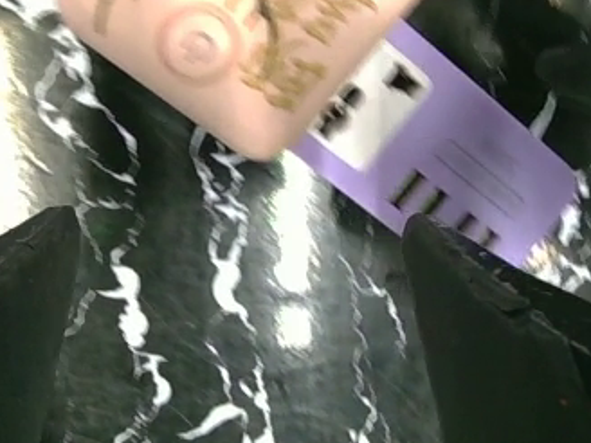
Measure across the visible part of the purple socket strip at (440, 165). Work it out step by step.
True size ≈ 4.7 cm
Edges: (389, 226), (494, 103)
Size in pixels = √((494 − 389)² + (226 − 103)²) = 162 px
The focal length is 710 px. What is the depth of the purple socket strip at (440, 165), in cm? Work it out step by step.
Distance = focal length × true size / size in pixels = 710 × 4.7 / 162 = 20.6 cm
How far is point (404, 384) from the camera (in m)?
0.255
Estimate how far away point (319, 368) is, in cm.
24.9
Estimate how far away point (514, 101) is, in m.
0.240
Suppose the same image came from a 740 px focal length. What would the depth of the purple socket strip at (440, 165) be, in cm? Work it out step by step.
Distance = focal length × true size / size in pixels = 740 × 4.7 / 162 = 21.5 cm
